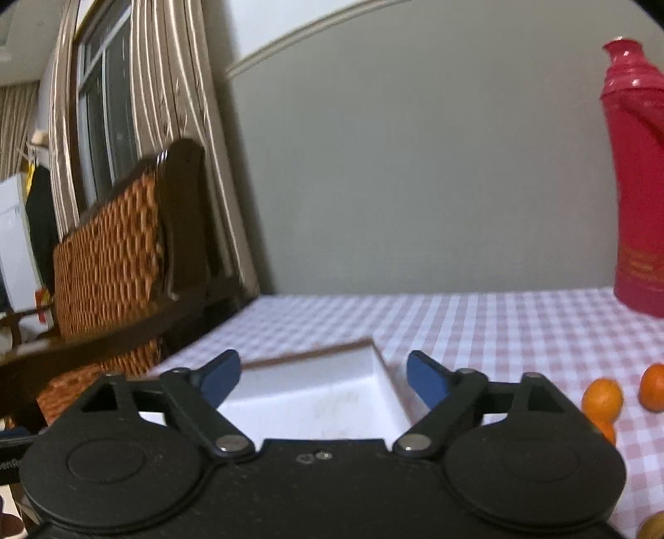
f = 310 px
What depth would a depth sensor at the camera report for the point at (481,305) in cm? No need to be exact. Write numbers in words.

Forty-one centimetres.

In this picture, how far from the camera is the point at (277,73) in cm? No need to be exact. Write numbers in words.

Fifty-four centimetres.

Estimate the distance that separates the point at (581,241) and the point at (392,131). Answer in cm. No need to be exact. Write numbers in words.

Thirty-seven centimetres.

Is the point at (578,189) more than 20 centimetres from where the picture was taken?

Yes.

